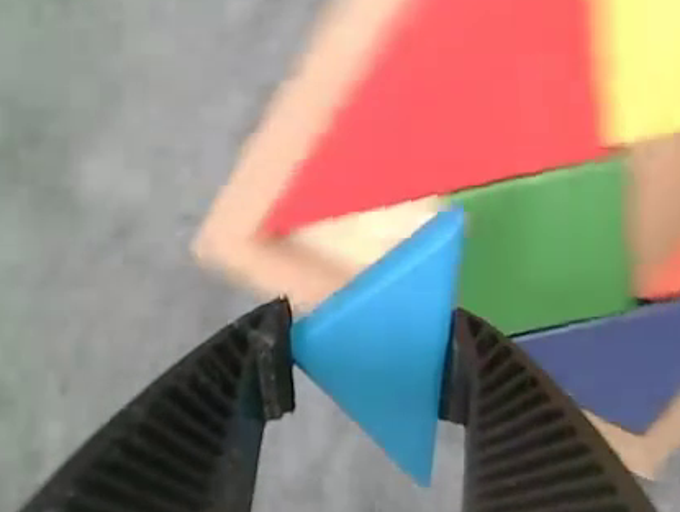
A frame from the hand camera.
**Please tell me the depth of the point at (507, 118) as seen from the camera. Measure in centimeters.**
Close to 15.2cm.

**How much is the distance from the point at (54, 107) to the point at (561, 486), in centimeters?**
The distance is about 12.1cm.

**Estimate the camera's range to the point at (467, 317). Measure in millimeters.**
Roughly 125mm from the viewpoint.

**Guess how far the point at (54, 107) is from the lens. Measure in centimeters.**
Maybe 15.4cm.

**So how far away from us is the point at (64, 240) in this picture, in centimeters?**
It's roughly 16.5cm from the lens.

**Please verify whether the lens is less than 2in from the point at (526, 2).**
no

